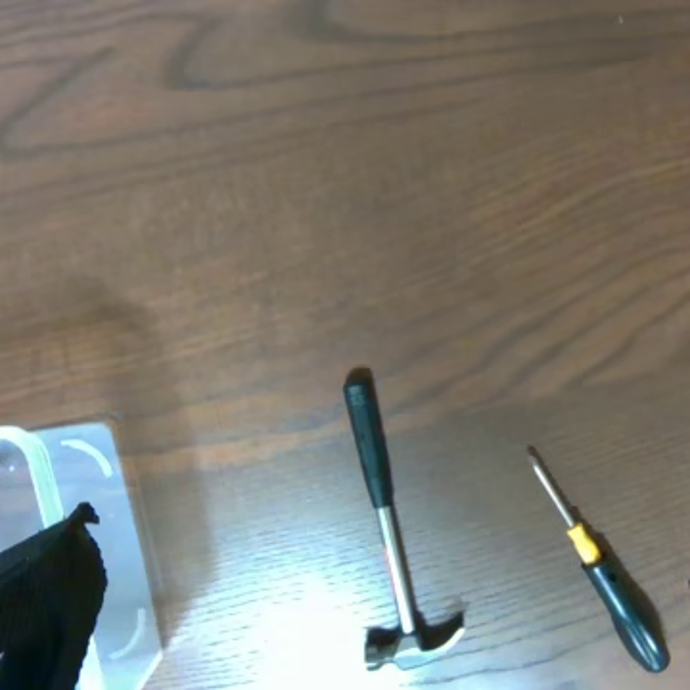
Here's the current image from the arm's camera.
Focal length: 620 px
Question: If this photo were flipped top-to-bottom, would the hammer at pixel (x=405, y=644) appear to the left or right of the screwdriver at pixel (x=614, y=585)?
Answer: left

Question: Which way should the gripper move sideways to bump into the screwdriver at pixel (x=614, y=585), right or left, from the camera's view?
Answer: right

